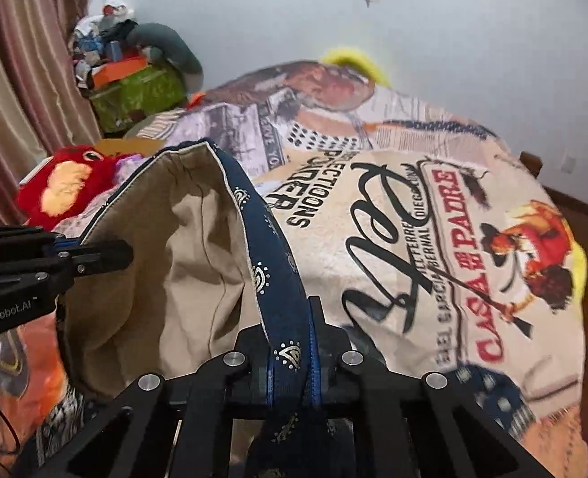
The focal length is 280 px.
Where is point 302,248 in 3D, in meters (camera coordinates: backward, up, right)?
(-0.255, -0.008, 0.007)

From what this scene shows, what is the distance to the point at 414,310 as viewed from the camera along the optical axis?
21.3 cm

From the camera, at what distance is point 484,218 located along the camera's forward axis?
28.0 centimetres

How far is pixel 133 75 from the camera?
1.069 metres

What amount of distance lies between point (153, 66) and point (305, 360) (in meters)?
1.663

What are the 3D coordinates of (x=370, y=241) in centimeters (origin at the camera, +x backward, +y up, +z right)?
(-25.2, -0.3, 7.1)

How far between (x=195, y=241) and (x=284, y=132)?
0.368 meters

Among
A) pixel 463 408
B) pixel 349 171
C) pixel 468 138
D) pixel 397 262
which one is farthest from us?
pixel 468 138

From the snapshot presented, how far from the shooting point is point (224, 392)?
63mm

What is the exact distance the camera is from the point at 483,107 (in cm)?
95.5

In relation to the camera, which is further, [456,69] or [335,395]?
[456,69]

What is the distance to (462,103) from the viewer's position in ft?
3.265

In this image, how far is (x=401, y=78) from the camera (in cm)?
104.4

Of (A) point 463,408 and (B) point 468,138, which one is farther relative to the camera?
(B) point 468,138

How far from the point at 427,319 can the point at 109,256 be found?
238 millimetres

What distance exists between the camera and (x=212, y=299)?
5.65 inches

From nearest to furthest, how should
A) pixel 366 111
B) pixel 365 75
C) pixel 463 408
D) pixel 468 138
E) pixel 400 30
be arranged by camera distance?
1. pixel 463 408
2. pixel 468 138
3. pixel 366 111
4. pixel 400 30
5. pixel 365 75

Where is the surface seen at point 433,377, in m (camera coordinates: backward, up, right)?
(-0.064, -0.039, 0.040)

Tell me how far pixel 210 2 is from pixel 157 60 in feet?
1.409

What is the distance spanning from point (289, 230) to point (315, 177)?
0.338 ft

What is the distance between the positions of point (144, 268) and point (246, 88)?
532 millimetres

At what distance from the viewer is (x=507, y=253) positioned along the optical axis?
0.821ft
